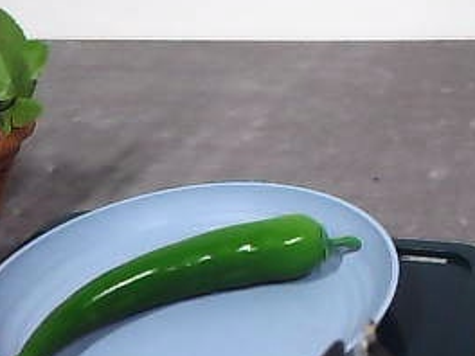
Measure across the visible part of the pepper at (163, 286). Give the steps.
Actual span: about 14.3 cm
Opposite edges: (30, 335), (323, 228)
Span in the image = sqrt((323 - 30)^2 + (335 - 228)^2) = 312 px
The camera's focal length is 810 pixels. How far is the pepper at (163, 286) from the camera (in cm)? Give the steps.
Depth = focal length * actual span / span in the image = 810 * 14.3 / 312 = 37.1 cm
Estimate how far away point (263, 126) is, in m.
0.610
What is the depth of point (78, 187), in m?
0.542
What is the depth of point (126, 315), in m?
0.392
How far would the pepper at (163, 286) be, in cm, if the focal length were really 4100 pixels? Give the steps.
Depth = focal length * actual span / span in the image = 4100 * 14.3 / 312 = 187.9 cm
